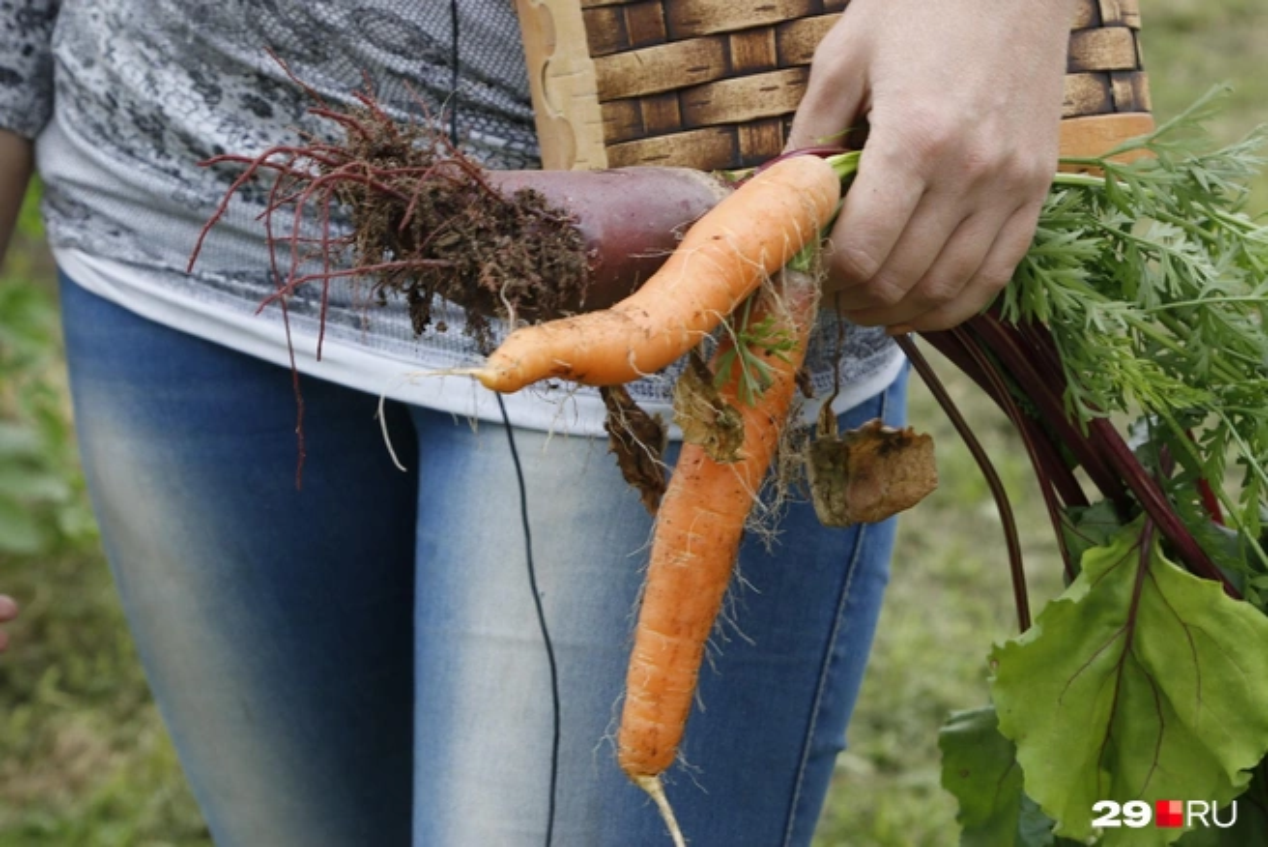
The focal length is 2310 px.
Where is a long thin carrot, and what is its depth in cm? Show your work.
Position in the image: (679, 287)
Edge pixels: (501, 391), (837, 182)
Apparent size = √((837 − 501)² + (391 − 182)²) = 396 px
True size ≈ 13.0 cm
Depth = focal length × true size / apparent size = 2310 × 13.0 / 396 = 75.8 cm
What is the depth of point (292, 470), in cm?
98.3
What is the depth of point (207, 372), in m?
0.963
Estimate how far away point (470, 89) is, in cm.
85.6
